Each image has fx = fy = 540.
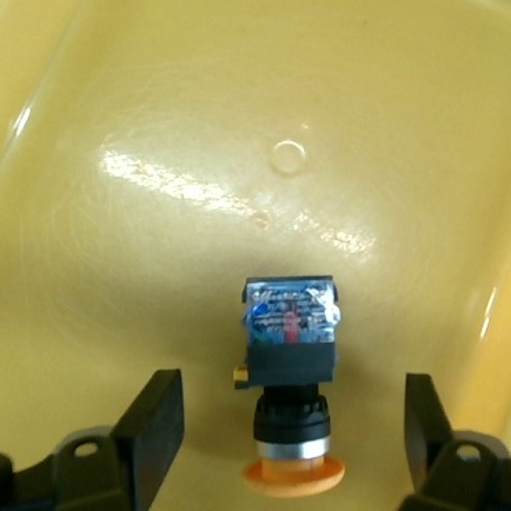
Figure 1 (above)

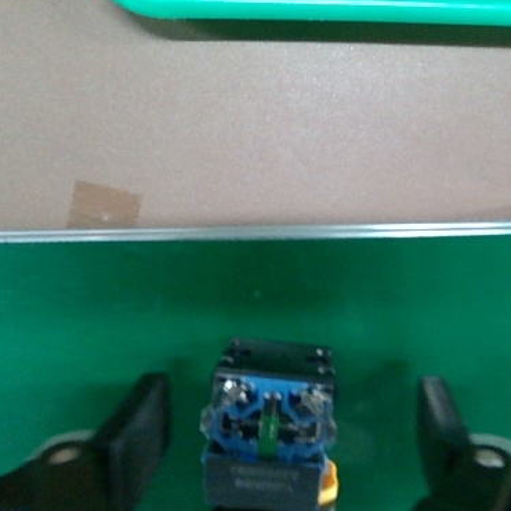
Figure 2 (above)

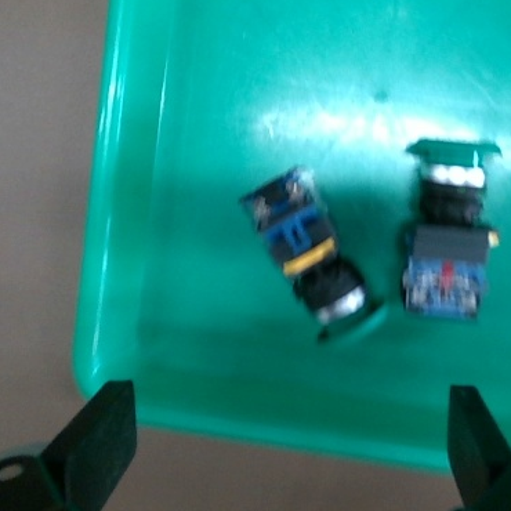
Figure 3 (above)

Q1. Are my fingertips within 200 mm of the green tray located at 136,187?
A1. Yes.

